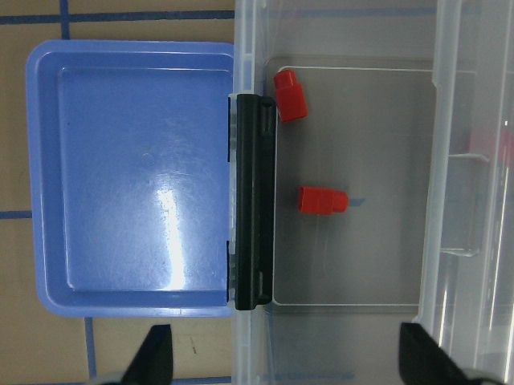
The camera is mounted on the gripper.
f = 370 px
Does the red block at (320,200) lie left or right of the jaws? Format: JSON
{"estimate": "right"}
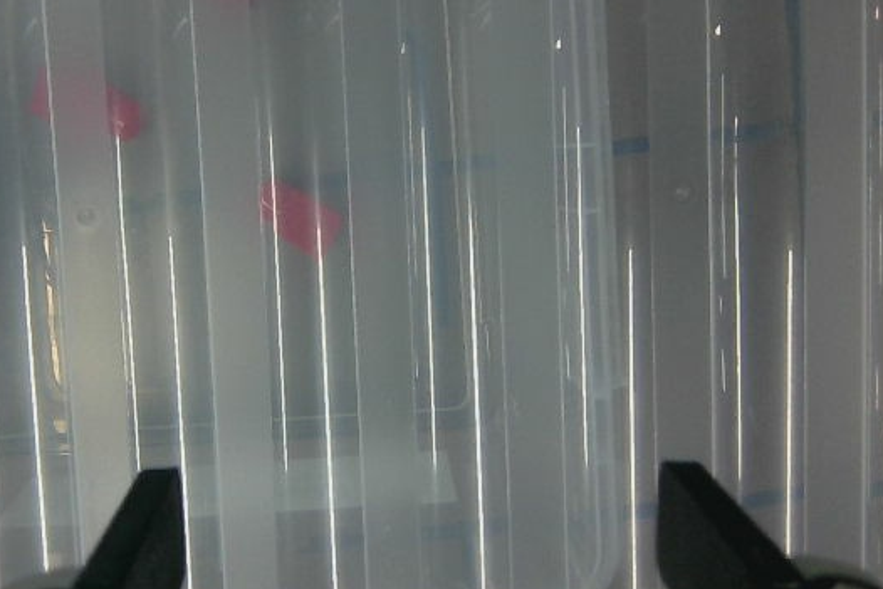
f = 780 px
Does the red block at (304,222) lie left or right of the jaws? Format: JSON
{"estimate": "left"}
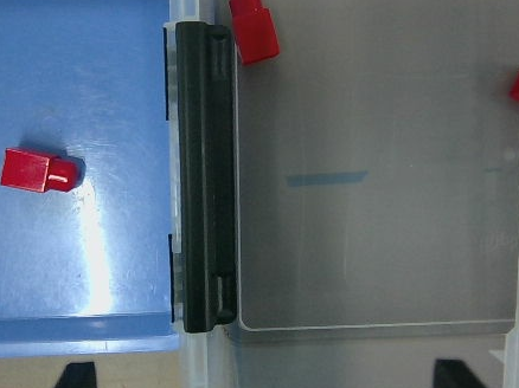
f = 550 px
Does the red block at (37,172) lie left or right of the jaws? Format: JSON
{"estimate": "left"}
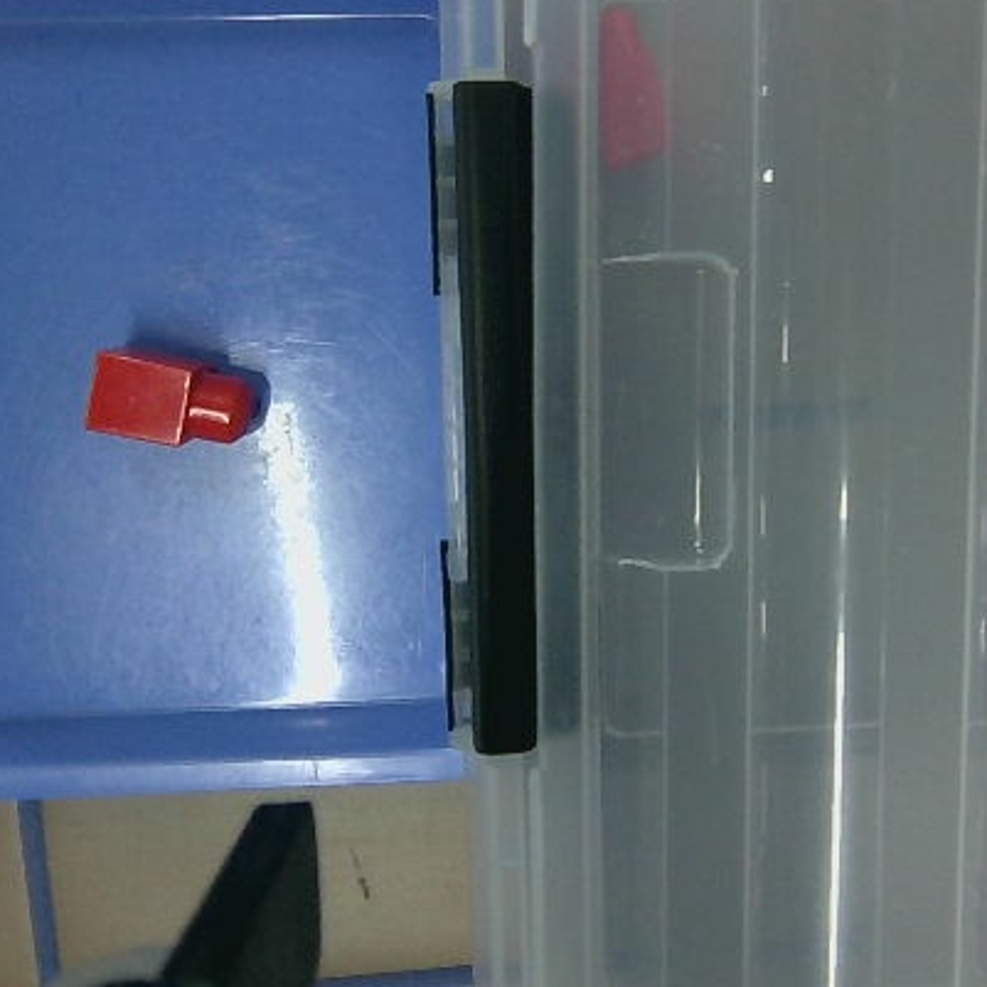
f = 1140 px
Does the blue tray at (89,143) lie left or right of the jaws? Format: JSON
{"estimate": "left"}
